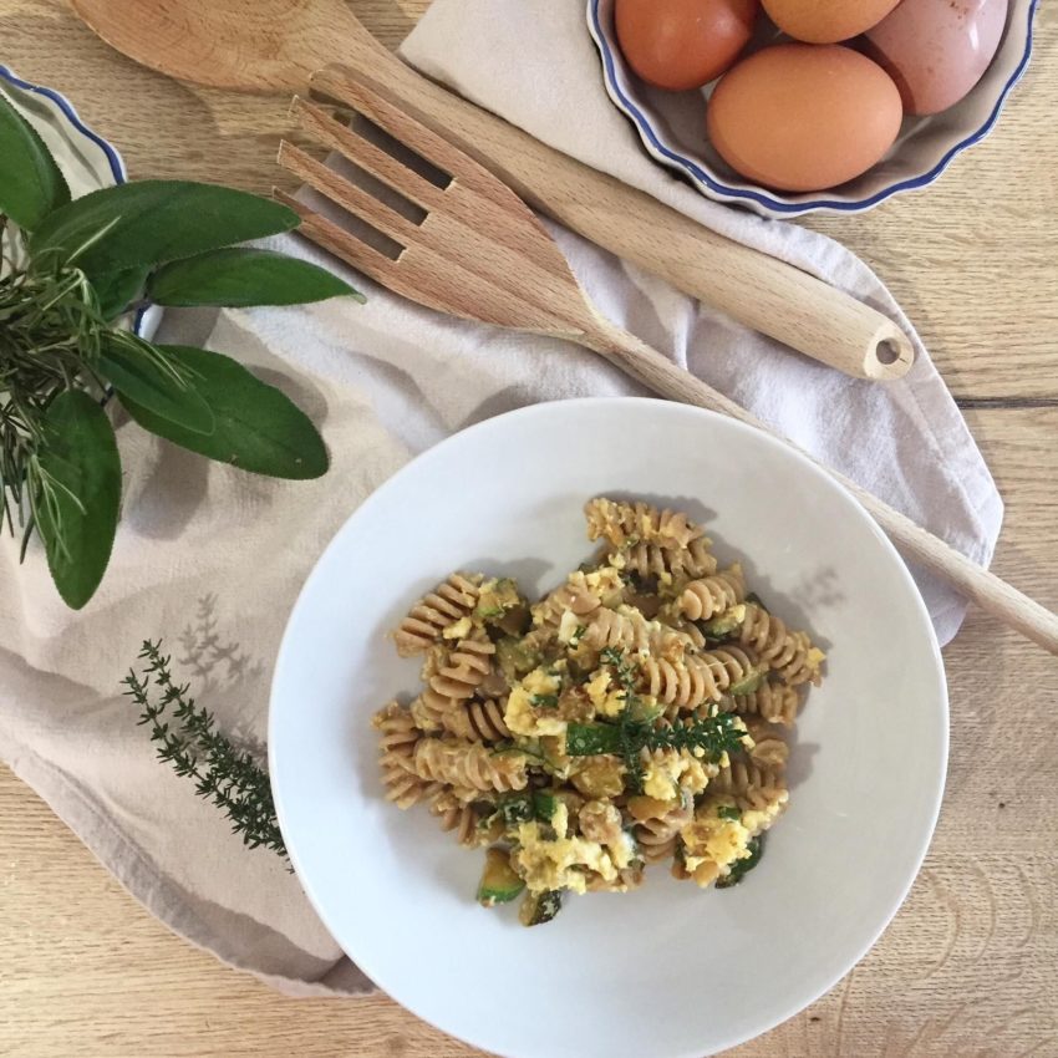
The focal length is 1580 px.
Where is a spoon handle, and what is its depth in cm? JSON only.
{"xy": [645, 225], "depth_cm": 50.4}
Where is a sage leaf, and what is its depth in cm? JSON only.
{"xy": [154, 223], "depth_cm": 45.2}
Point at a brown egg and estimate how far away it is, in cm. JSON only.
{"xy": [804, 116], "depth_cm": 46.7}
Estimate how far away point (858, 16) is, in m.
0.458
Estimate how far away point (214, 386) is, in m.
0.470
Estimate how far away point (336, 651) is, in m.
0.487
